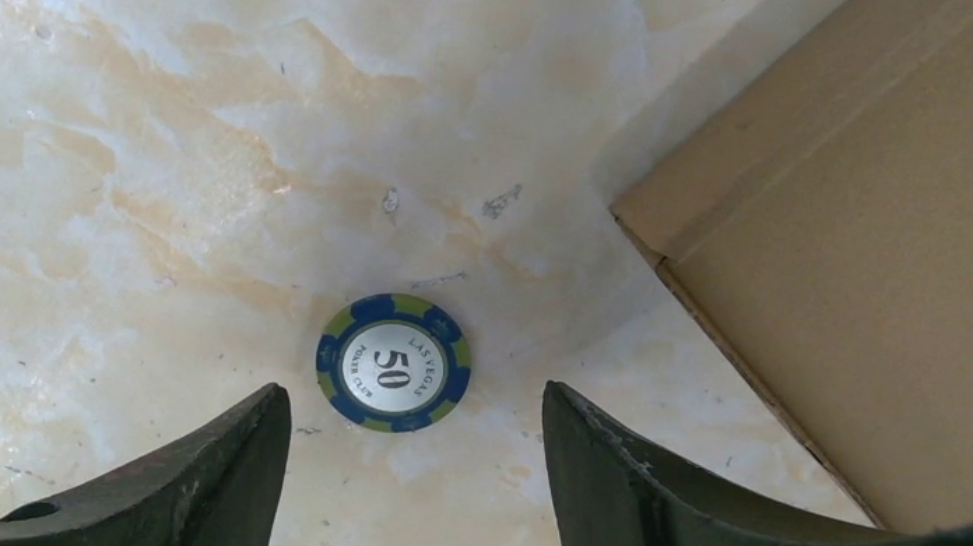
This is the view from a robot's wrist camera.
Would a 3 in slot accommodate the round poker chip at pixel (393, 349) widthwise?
Yes
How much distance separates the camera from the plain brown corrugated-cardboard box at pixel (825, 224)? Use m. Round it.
About 0.14 m
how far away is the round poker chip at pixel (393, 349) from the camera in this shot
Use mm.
About 153 mm
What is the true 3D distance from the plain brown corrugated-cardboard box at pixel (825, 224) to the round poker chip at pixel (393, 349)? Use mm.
About 108 mm
